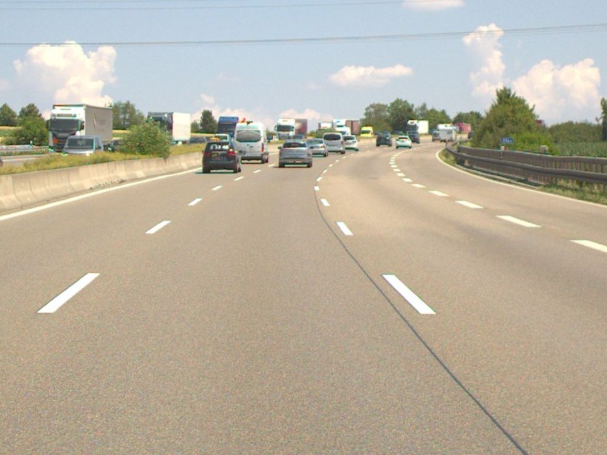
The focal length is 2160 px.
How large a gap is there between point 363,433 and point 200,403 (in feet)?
5.54

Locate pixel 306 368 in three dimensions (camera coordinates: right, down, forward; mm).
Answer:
(19, 990, 15268)

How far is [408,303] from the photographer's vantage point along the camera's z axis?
2179 cm

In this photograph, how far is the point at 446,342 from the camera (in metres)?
17.5

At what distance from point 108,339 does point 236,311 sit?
3051 millimetres

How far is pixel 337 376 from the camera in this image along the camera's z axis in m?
14.8

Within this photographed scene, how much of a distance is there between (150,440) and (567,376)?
14.1 feet

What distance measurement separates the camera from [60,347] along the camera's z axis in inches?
650

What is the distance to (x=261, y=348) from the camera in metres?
16.7

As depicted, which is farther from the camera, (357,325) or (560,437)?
(357,325)

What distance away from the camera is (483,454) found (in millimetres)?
11040

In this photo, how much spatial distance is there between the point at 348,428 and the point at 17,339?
580 centimetres

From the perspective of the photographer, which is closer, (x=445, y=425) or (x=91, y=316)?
(x=445, y=425)

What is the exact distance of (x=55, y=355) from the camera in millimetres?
16050

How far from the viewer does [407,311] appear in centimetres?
2053

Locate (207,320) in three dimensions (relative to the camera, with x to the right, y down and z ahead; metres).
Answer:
(-0.85, 0.82, 19.23)

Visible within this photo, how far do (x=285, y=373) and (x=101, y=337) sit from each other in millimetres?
2953

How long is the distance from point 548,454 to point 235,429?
1836mm

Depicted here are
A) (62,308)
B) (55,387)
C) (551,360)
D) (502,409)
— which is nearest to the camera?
(502,409)

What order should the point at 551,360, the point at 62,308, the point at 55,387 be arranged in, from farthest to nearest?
the point at 62,308, the point at 551,360, the point at 55,387

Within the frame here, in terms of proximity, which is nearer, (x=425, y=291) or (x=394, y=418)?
(x=394, y=418)

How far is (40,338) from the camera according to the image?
17.3m

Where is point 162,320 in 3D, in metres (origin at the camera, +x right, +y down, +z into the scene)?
(-1.25, 0.82, 19.11)
